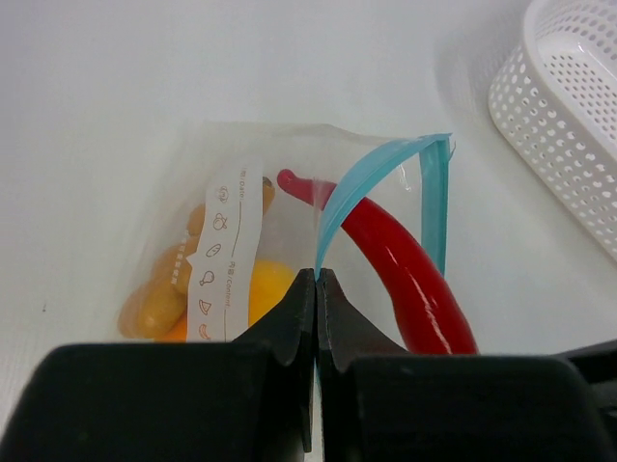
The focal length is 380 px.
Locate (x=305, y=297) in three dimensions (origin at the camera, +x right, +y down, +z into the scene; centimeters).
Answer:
(-0.1, 1.9, 11.1)

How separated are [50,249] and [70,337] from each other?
62 millimetres

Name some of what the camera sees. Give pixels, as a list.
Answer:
- clear zip-top bag (280, 181)

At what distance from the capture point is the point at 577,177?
0.32 metres

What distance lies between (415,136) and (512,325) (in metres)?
0.19

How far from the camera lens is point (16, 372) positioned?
0.761 feet

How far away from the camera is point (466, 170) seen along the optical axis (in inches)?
13.86

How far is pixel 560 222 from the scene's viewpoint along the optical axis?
357mm

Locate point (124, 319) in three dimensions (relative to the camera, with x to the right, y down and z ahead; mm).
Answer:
(-123, 59, 252)

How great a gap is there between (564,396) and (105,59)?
369 millimetres

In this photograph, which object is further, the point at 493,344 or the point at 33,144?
the point at 493,344

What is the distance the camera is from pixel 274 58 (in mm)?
344

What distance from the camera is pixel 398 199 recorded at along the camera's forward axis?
33.0cm

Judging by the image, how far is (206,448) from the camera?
2.9 centimetres

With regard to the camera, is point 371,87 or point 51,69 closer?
point 51,69

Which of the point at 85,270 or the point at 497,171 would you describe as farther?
the point at 497,171

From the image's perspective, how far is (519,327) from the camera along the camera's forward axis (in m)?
0.31

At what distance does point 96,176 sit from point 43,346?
12.0cm
